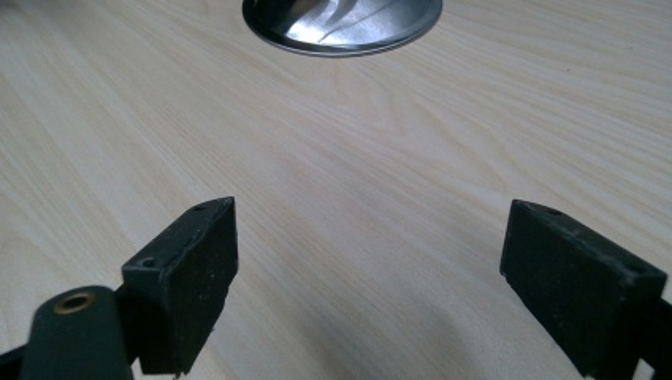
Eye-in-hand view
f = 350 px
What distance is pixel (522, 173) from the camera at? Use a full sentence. Pixel (522, 173) is at a depth of 16.2 cm.
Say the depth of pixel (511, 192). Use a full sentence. The camera is separated from pixel (511, 192) by 15.6 cm.
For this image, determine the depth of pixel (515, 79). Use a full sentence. The distance from the camera to pixel (515, 79) is 20.1 cm.
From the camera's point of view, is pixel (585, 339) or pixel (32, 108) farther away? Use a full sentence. Between pixel (32, 108) and pixel (585, 339), the object deeper in the scene is pixel (32, 108).
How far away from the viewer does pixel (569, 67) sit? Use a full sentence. From the lens, pixel (569, 67) is about 20.6 cm away.
